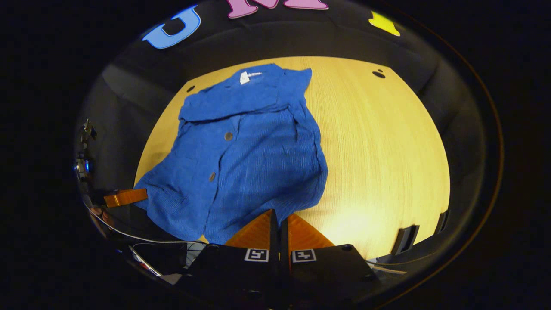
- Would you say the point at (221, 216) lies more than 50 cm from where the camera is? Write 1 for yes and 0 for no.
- 0
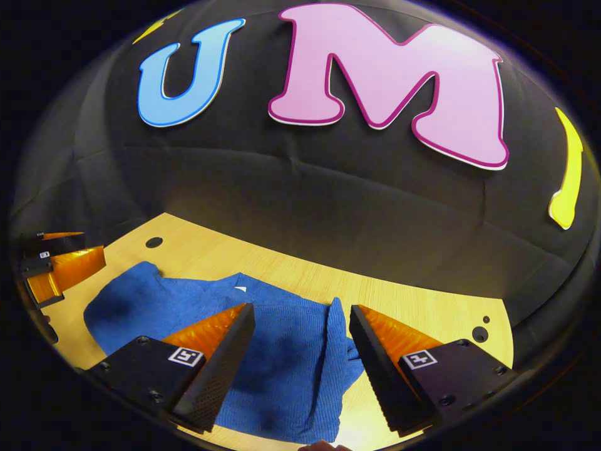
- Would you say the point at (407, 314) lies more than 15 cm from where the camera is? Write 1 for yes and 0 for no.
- 1
